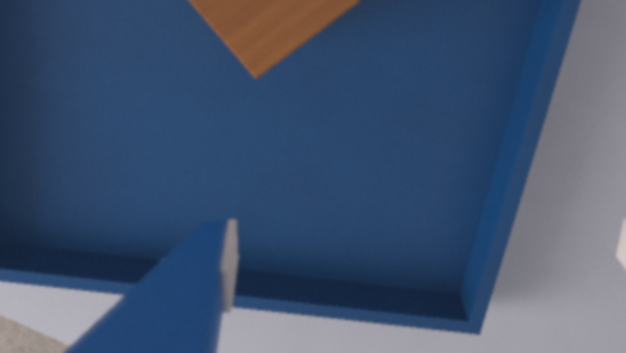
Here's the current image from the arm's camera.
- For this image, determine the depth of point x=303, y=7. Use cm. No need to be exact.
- 24 cm.
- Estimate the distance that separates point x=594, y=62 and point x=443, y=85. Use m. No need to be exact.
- 0.06 m.
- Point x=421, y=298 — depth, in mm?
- 342 mm.
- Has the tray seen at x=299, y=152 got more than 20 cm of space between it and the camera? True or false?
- True.
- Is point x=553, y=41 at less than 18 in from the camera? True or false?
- True.
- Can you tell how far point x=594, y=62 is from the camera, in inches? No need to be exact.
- 12 in.
